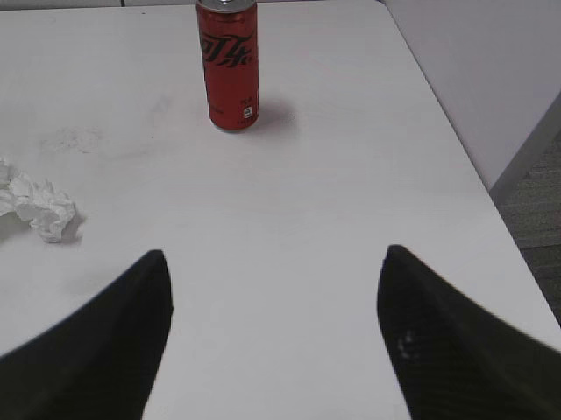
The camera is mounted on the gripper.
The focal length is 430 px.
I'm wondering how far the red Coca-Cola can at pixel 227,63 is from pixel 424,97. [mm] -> Roughly 254 mm.
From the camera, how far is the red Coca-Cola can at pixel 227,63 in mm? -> Around 409 mm.
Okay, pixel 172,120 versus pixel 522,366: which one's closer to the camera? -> Pixel 522,366, I think.
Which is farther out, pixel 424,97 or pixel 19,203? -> Farther: pixel 424,97
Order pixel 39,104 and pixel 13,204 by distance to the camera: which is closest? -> Pixel 13,204, by the look of it.
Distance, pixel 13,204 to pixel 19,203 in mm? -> I get 6 mm.
